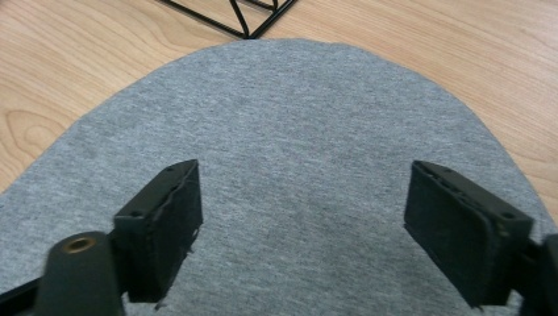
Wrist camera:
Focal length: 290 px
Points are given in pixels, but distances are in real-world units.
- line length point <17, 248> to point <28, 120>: 0.078 m
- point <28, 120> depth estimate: 0.164 m
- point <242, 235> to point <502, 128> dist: 0.149 m
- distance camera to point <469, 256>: 0.069 m
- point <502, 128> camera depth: 0.155 m
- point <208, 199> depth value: 0.134 m
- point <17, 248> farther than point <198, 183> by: 0.034 m
